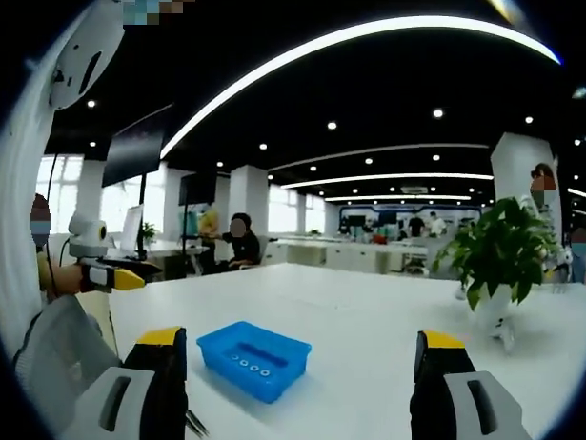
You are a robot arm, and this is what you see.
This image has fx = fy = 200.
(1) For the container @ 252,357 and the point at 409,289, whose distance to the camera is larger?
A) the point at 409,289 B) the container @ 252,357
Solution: A)
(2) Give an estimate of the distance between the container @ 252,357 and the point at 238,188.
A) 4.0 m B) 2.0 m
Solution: A)
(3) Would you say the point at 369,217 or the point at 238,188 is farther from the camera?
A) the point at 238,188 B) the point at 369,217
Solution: B)
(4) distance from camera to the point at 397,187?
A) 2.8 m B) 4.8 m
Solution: B)
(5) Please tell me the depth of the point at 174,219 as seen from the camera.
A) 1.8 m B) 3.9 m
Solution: B)
